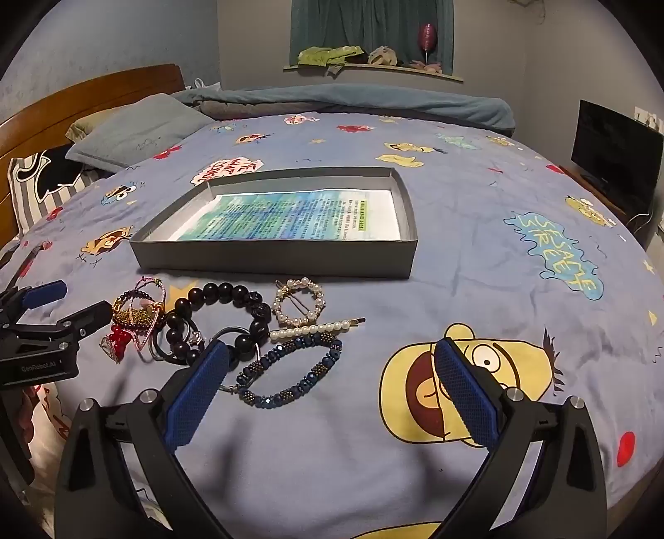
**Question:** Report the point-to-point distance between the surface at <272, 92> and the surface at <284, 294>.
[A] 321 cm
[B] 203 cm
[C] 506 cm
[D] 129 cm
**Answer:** D

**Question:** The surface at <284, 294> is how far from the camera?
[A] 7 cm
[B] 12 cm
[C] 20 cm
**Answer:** C

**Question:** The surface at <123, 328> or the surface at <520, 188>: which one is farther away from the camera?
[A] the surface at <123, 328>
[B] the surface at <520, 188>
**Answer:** B

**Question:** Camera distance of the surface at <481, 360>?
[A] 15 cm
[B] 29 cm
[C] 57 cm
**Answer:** A

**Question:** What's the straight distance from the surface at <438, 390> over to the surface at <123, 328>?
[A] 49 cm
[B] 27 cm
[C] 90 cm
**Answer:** B

